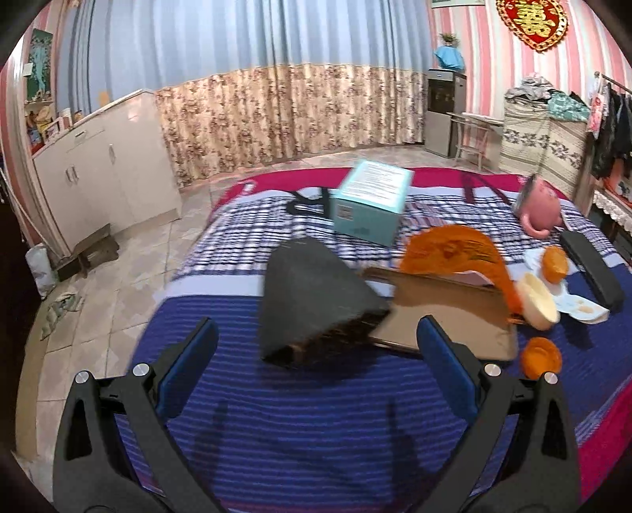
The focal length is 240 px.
what is distance of the spot at pixel 270,57 to the camera
Use meters. Leave out the unit.
1.574

what is distance of the spot at pixel 196,67 to the camera
Use meters. Leave out the unit.
1.381

what is distance of the spot at pixel 283,368 to the camera
Use meters. Leave out the unit.
0.152

what is distance of the spot at pixel 204,437 to the camera
Use meters. Leave out the unit.
0.109

